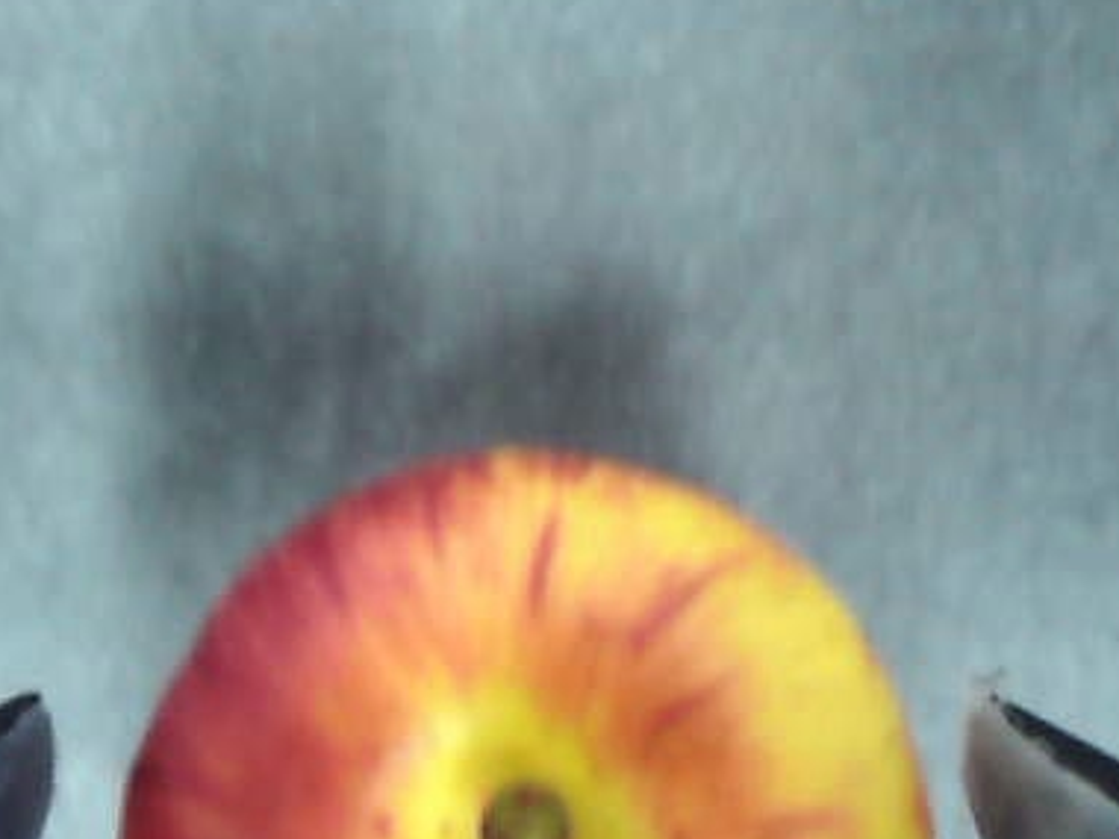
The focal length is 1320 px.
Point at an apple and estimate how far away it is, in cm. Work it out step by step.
Pixel: (525, 816)
Edge pixels: (125, 815), (926, 815)
Span in pixels = 926 - 125 = 801 px
Real span ~ 6.8 cm
Depth = focal length * real span / span in pixels = 1320 * 6.8 / 801 = 11.2 cm
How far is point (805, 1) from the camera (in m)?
0.17
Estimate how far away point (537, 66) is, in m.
0.17
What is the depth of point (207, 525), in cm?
17.1
